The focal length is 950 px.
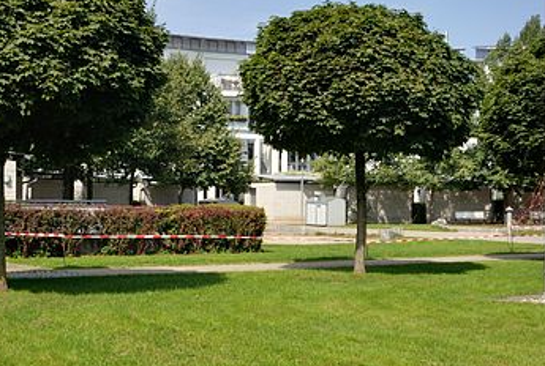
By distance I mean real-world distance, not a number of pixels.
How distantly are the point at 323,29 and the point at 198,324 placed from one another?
7.95 m

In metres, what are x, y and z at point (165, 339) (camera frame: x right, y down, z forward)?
(-1.20, 1.75, 10.59)

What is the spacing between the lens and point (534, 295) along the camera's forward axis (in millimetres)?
14852

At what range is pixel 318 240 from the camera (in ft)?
122

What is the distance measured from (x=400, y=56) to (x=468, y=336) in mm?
7973

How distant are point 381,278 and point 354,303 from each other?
4343 millimetres

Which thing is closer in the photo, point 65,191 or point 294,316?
point 294,316

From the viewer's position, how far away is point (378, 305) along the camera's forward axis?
1398 centimetres

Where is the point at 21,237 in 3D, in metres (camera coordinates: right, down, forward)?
(-6.56, 1.42, 24.66)

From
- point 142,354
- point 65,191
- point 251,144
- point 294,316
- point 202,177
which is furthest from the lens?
point 251,144

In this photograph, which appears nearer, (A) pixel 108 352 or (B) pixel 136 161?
(A) pixel 108 352

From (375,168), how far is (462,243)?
79.0 ft

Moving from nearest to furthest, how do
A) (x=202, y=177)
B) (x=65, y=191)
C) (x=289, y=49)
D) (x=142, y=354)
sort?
(x=142, y=354), (x=289, y=49), (x=65, y=191), (x=202, y=177)

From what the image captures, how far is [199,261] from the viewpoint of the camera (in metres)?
24.3

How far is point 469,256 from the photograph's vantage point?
89.5 feet

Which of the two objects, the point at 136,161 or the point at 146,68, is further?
the point at 136,161

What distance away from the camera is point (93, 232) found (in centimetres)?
2623

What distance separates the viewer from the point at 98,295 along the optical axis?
14990 mm

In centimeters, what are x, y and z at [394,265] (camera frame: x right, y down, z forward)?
(290, 198, 2272)

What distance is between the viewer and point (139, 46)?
14.1 metres

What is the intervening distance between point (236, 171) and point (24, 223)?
27.4 metres

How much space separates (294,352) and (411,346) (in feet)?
4.34

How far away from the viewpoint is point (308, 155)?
1865 cm
